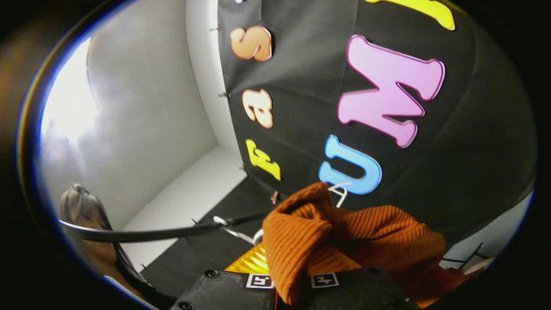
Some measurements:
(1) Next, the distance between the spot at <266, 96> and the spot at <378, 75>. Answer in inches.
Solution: 19.9 inches.
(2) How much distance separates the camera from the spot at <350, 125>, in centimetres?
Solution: 52.6 centimetres.
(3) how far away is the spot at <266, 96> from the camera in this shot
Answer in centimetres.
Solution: 73.0 centimetres.
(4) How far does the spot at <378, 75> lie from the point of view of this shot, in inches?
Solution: 13.7 inches.
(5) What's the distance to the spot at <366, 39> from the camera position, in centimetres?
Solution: 29.4 centimetres.
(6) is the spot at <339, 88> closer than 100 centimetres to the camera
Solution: Yes.
